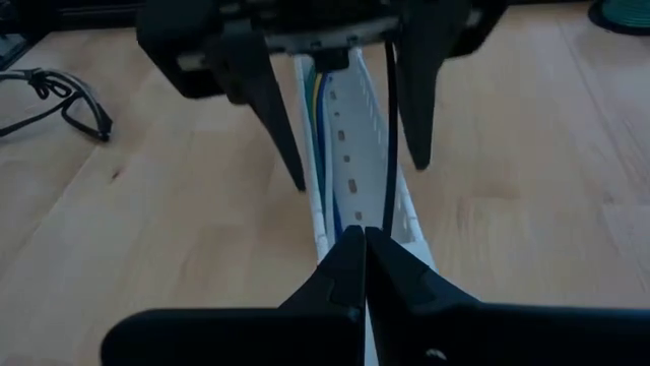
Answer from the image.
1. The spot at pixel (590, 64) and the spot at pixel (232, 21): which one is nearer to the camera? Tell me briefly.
Closer: the spot at pixel (232, 21)
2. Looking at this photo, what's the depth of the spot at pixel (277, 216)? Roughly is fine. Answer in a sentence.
It's about 0.23 m away.
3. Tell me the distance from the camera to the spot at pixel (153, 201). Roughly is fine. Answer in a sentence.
It's 0.25 m away.
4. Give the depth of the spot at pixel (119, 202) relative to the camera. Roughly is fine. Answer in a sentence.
I'd say 0.25 m.
